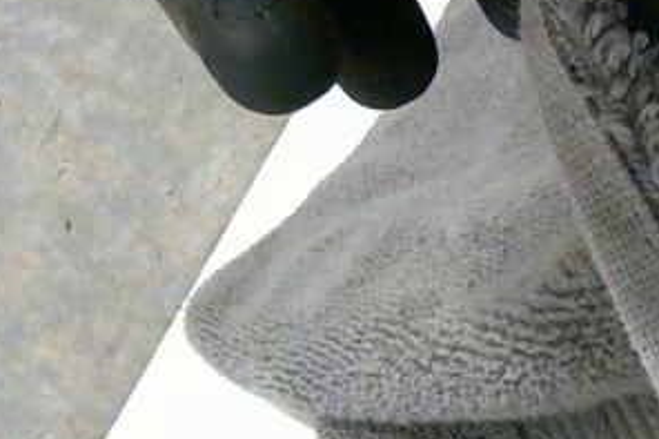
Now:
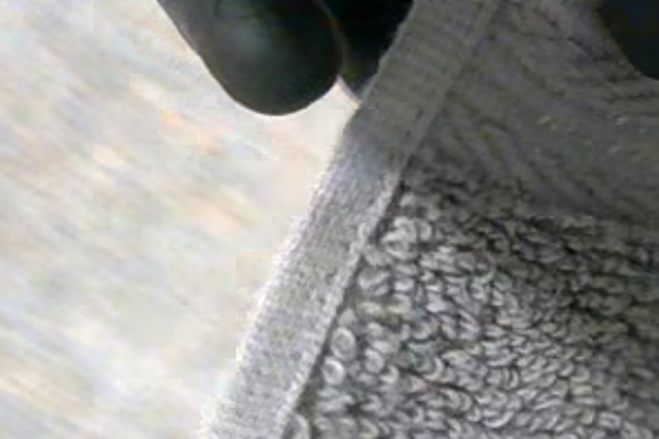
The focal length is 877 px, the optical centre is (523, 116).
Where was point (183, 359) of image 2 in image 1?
out of view
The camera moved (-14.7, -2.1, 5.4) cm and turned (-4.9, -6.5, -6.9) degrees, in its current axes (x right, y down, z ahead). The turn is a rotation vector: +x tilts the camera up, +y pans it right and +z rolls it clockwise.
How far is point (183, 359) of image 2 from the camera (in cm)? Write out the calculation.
In image 1: out of view, so can't triangulate
Estimated depth ≈ 57.9 cm
